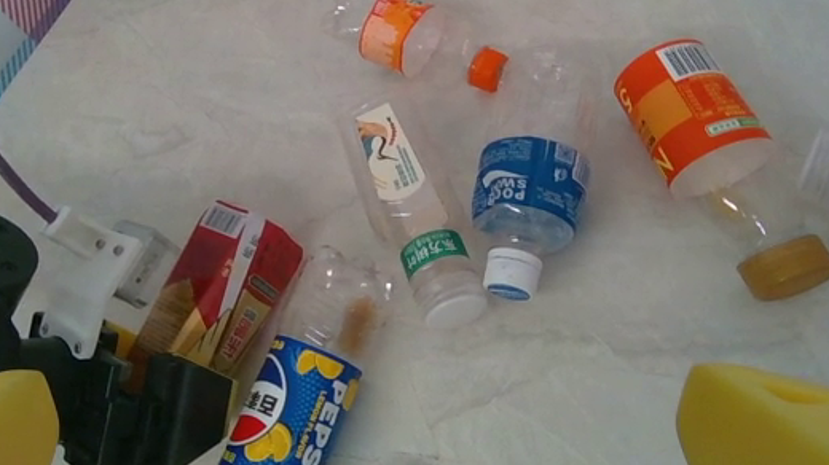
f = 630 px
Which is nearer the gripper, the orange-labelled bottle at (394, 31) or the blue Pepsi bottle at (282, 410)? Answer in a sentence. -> For the blue Pepsi bottle at (282, 410) versus the orange-labelled bottle at (394, 31), the item nearer the tool tip is the blue Pepsi bottle.
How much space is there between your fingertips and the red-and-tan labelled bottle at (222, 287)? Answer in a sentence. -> The straight-line distance between the gripper tips and the red-and-tan labelled bottle at (222, 287) is 0.314 metres.
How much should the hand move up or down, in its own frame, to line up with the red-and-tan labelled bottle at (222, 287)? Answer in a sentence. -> For the arm to point straight at the red-and-tan labelled bottle at (222, 287), its up/down shift in the gripper's own frame is 0.170 metres down.
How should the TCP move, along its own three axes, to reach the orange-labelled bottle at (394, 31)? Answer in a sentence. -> In the end effector's own frame, reaching the orange-labelled bottle at (394, 31) takes a move of 0.027 metres right, 0.047 metres down and 0.407 metres forward.
